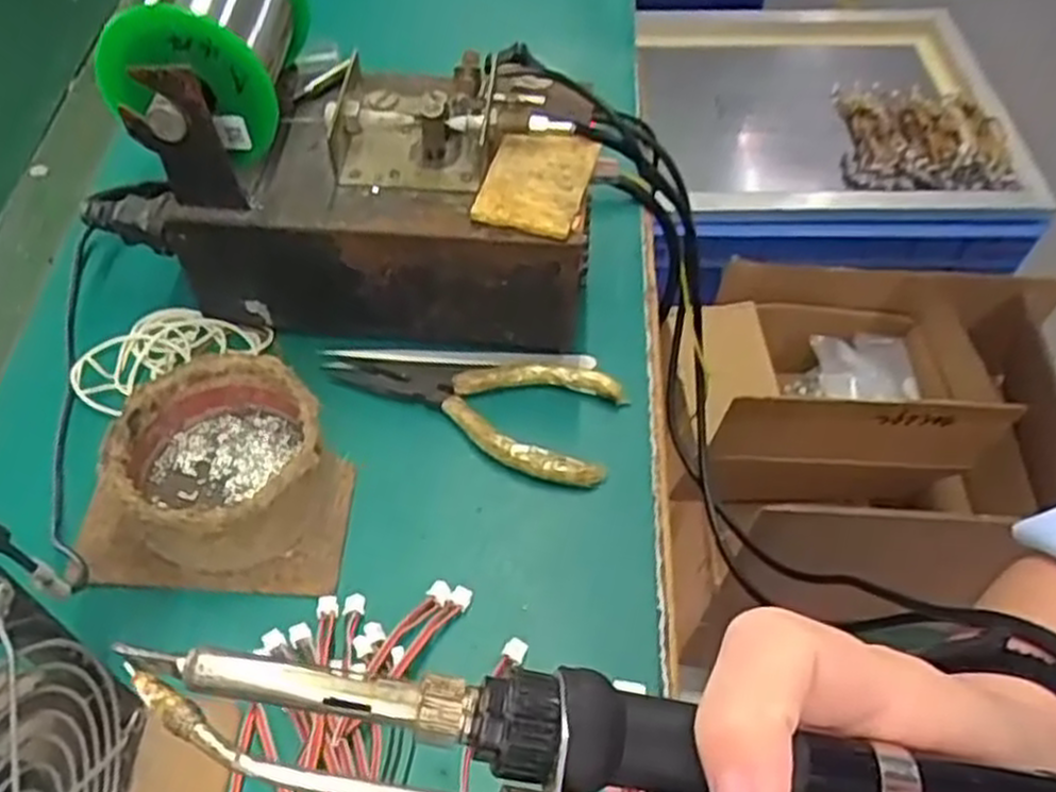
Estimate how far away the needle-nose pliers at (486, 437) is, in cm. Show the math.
Edge pixels: (327, 361), (626, 404)
Real span across the line of sight ≈ 13.7 cm
Span in the image = √((626 - 327)² + (404 - 361)²) = 302 px
Focal length ≈ 840 px
Distance = focal length × real span / span in the image = 840 × 13.7 / 302 = 38.1 cm
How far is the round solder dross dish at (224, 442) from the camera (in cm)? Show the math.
Edge pixels: (103, 450), (322, 449)
Real span across the line of sight ≈ 9.0 cm
Span in the image = √((322 - 103)² + (450 - 449)²) = 219 px
Distance = focal length × real span / span in the image = 840 × 9.0 / 219 = 34.5 cm
